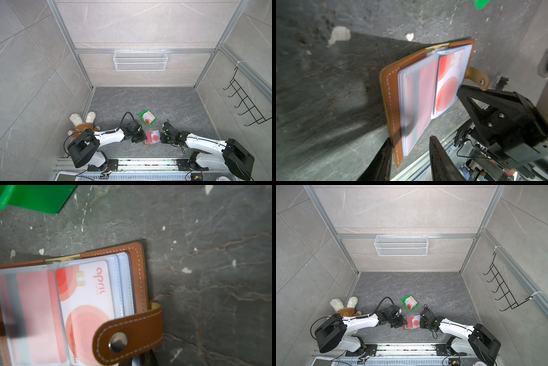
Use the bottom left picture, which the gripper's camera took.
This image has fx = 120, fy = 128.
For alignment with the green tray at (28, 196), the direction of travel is left.
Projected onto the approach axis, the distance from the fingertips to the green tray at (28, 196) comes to 4.2 cm.
